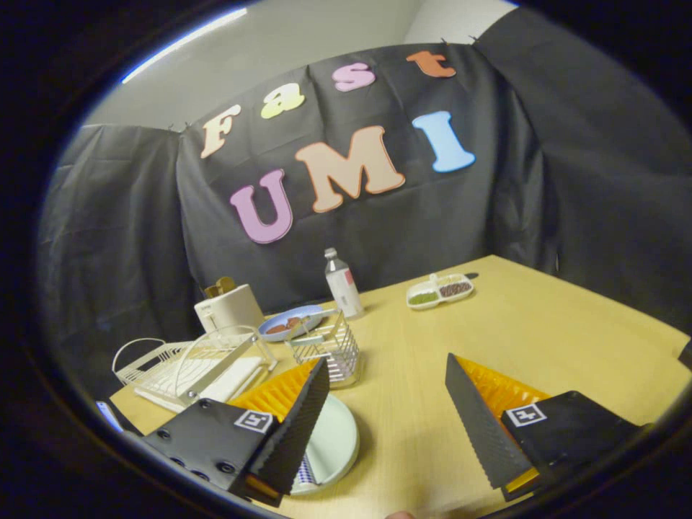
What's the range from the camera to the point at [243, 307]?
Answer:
~66.2 cm
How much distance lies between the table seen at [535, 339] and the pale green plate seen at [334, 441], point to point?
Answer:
~28.9 cm
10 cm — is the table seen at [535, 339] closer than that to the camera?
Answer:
No
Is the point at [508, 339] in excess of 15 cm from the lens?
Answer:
Yes
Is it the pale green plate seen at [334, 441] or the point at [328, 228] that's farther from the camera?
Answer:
The point at [328, 228]
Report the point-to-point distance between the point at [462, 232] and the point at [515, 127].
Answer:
~55.8 cm
